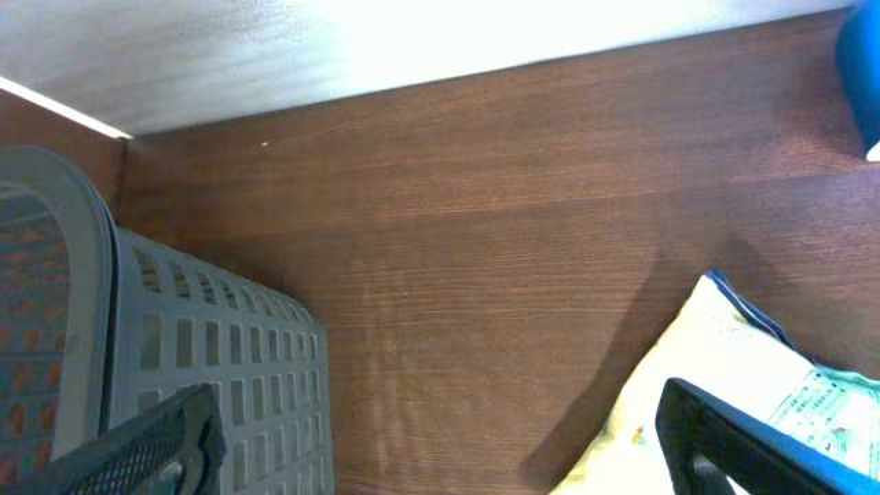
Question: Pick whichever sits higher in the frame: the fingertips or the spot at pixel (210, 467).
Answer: In the frame, the fingertips appear higher than the spot at pixel (210, 467).

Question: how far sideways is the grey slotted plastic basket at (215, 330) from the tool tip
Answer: Close to 145 millimeters left.

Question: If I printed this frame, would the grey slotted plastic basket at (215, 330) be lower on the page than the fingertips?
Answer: No.

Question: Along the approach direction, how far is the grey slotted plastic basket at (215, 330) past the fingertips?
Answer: Around 161 millimeters forward.

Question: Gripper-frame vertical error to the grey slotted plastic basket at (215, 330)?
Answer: You'd move 100 millimeters down.

